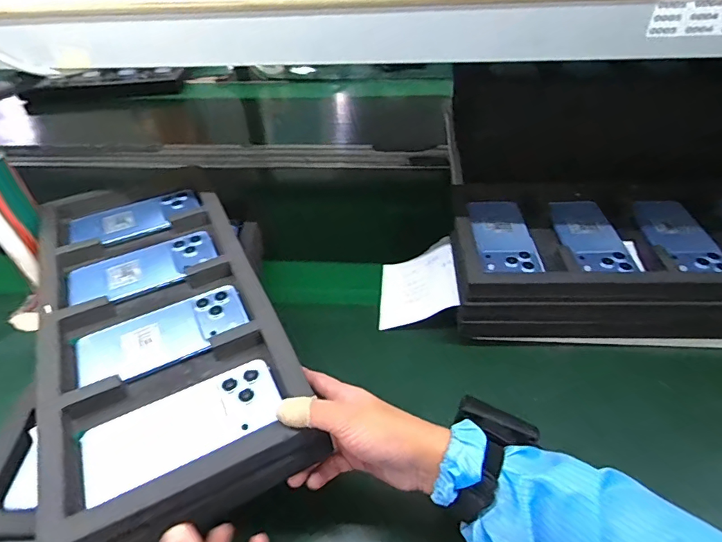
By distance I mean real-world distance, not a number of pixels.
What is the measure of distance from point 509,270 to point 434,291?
0.111 m

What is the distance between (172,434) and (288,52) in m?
0.396

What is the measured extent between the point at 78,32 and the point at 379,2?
0.308m

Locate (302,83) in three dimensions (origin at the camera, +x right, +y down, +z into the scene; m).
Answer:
(-0.157, -0.506, 1.254)

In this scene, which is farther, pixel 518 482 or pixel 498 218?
pixel 498 218

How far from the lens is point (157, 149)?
3.529 ft

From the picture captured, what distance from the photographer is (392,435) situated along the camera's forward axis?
368mm

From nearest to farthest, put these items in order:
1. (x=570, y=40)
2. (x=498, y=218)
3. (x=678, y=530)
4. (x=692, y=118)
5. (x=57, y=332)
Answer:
1. (x=678, y=530)
2. (x=570, y=40)
3. (x=57, y=332)
4. (x=692, y=118)
5. (x=498, y=218)

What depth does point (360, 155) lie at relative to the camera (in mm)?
983

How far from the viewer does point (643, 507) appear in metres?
0.341

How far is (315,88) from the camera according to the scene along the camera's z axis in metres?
1.252

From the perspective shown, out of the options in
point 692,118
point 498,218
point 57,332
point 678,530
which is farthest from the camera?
point 498,218

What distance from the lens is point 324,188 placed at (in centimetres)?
99.8

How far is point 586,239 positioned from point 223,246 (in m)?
0.436

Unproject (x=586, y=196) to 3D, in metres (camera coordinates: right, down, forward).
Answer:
(0.311, -0.102, 0.640)

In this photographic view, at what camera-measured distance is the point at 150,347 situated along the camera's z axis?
1.476 feet

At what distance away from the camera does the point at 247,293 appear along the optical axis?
1.586ft

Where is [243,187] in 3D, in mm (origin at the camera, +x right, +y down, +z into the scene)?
(-265, -187, 1043)

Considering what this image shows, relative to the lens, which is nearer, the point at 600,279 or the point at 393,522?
the point at 393,522

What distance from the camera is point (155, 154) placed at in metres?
1.073

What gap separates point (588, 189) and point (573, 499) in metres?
0.439

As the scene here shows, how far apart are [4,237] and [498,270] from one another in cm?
59.2

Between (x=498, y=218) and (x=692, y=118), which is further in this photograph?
(x=498, y=218)
